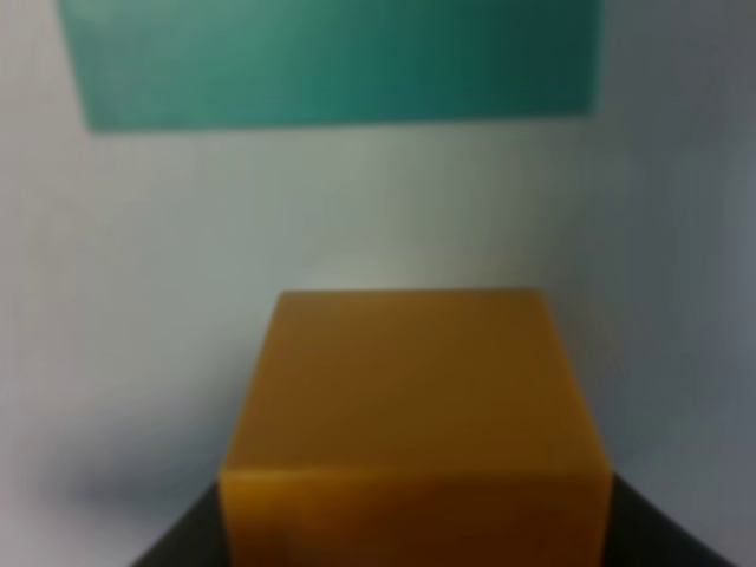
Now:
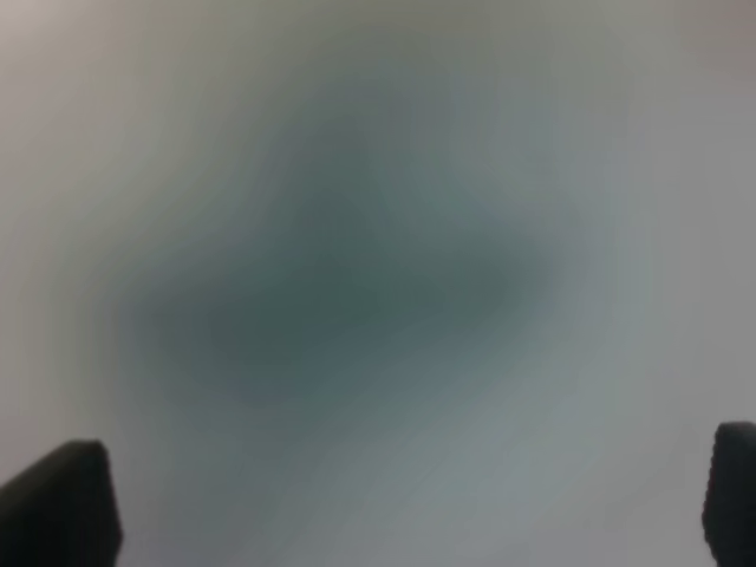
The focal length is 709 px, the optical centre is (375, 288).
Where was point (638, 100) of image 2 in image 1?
out of view
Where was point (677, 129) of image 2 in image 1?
out of view
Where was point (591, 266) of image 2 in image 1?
out of view
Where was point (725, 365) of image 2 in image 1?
out of view
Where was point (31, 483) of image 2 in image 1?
on the gripper
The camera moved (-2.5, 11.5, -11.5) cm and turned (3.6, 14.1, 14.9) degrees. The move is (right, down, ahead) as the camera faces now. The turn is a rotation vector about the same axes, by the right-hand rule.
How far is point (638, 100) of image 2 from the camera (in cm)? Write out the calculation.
In image 1: out of view, so can't triangulate
Depth ≈ 27.3 cm
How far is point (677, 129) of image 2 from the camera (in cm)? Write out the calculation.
In image 1: out of view, so can't triangulate
Depth ≈ 28.4 cm
